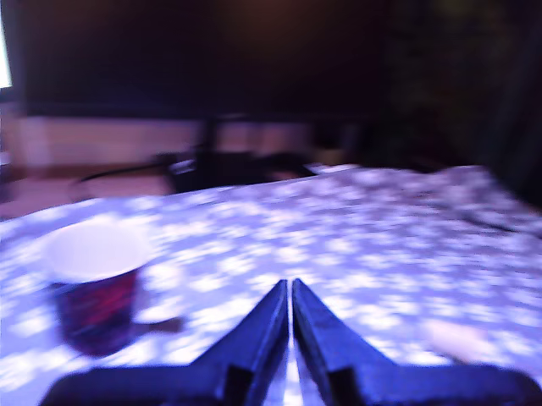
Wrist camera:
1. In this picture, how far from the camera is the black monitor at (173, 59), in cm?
51.1 cm
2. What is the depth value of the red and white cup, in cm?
32.7 cm
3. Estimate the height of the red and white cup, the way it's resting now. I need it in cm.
7.9 cm
